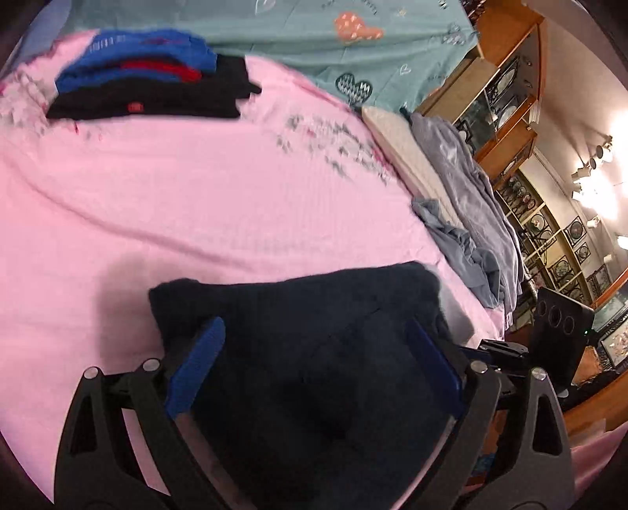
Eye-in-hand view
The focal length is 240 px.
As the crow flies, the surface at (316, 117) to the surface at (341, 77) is 29.5 cm.
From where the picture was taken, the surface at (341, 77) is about 61.5 cm away.
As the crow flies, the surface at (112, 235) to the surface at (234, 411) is 14.7 cm.
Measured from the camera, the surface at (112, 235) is 13.1 cm away.
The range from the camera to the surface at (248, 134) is 29.8 cm.
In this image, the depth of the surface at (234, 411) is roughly 9.9 cm.
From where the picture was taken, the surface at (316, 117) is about 47.6 cm away.
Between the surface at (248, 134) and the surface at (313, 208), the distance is 14.2 cm.
